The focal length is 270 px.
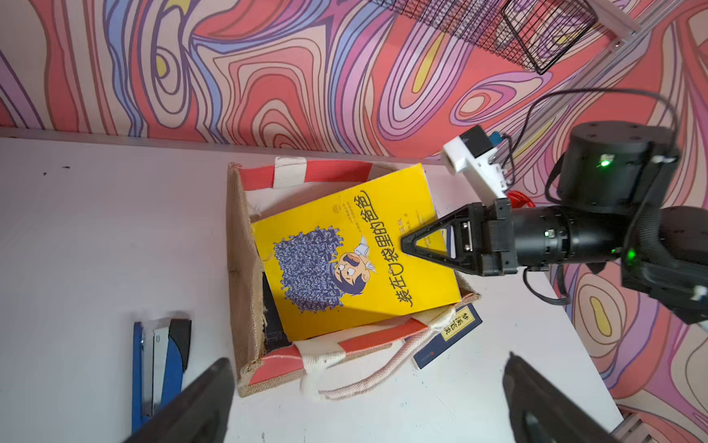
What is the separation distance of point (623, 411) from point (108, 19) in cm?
124.9

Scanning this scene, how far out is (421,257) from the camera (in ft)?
0.958

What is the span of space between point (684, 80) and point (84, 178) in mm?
1156

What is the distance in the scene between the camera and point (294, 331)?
0.346 metres

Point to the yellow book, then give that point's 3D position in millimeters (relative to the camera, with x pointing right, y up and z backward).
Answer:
(354,255), at (2, -37, -320)

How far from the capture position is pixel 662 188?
8.33 inches

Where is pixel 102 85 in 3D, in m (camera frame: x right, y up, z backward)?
(-0.395, 0.201, -0.447)

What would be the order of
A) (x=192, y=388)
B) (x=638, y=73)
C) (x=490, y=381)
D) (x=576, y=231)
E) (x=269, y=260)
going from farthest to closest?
(x=638, y=73) → (x=490, y=381) → (x=269, y=260) → (x=576, y=231) → (x=192, y=388)

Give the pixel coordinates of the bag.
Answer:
[237, 255]

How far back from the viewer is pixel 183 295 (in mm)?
421

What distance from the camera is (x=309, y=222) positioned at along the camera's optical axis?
0.330m

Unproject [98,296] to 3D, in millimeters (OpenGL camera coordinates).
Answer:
(-343, -94, -384)

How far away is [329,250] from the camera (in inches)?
12.87

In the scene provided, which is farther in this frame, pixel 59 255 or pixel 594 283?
pixel 594 283

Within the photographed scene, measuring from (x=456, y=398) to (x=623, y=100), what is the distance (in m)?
0.765

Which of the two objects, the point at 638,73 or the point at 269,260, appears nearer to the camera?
the point at 269,260

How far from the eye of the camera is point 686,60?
0.546 meters

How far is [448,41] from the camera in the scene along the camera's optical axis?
0.548m

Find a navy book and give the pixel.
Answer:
(274, 317)

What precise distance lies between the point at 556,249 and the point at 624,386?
72.8 centimetres
